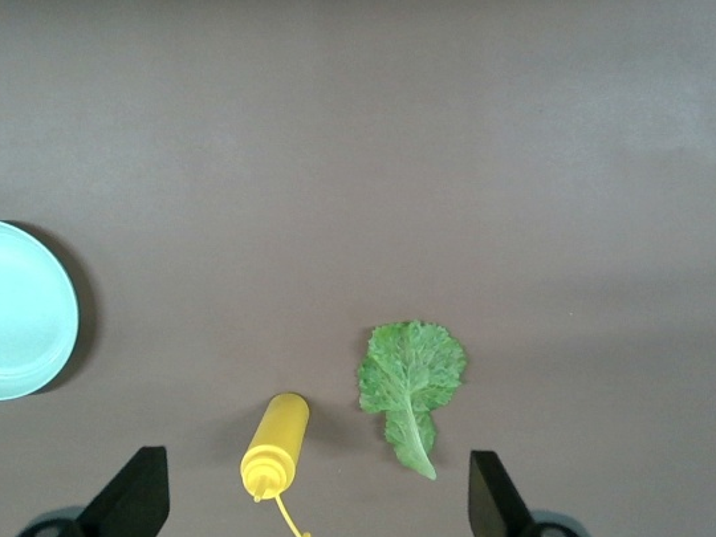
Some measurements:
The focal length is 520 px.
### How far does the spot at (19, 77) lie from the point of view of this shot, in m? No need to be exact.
0.53

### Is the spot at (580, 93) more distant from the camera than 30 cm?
Yes.

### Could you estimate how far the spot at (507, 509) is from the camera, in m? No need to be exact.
0.11

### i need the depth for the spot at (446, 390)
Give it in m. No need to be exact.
0.56

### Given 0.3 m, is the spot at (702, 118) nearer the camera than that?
No.

